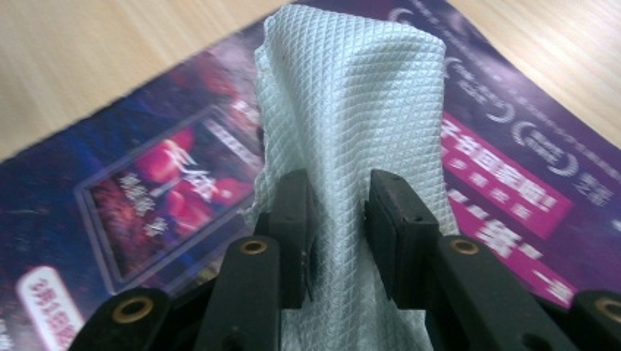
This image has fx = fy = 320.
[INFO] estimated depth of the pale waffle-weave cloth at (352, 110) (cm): 8.9
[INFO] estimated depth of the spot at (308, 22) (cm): 9.4
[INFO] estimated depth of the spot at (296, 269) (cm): 6.7
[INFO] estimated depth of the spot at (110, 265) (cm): 9.9
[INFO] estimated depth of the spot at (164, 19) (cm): 15.3
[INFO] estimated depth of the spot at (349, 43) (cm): 9.0
